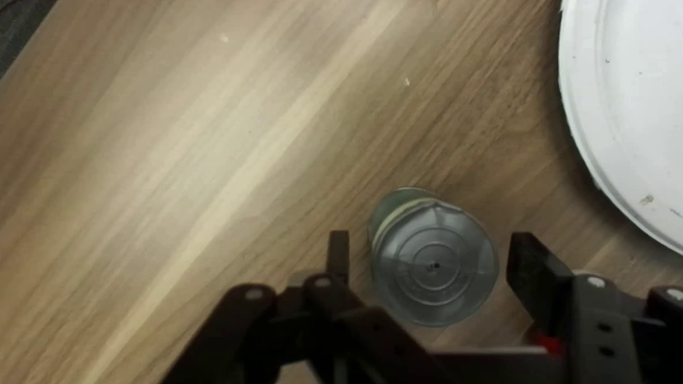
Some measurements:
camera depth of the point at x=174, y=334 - 226 millimeters
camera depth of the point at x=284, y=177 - 214 millimeters
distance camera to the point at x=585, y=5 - 179 millimeters
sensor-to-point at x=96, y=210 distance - 221 millimeters
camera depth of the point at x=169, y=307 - 225 millimeters
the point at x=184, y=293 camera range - 223 millimeters
